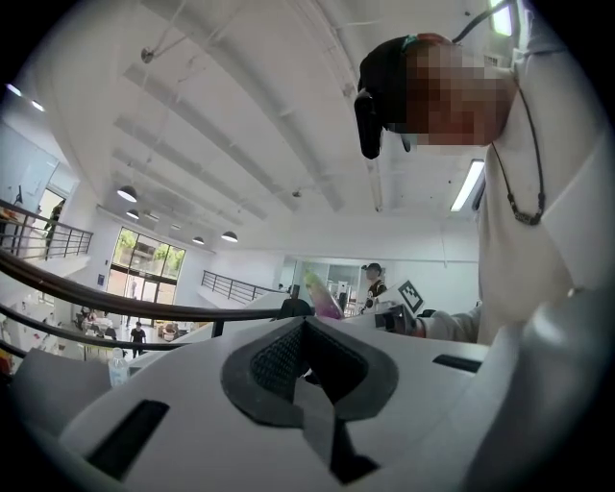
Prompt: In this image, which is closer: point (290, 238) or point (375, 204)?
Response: point (375, 204)

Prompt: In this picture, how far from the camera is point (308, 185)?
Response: about 11.6 ft

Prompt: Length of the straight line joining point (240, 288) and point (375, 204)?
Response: about 18.0 ft

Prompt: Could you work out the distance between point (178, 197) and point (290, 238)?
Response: about 15.2 ft

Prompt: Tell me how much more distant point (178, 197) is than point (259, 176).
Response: about 2.8 ft

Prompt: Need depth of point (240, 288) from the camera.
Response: about 17.6 ft

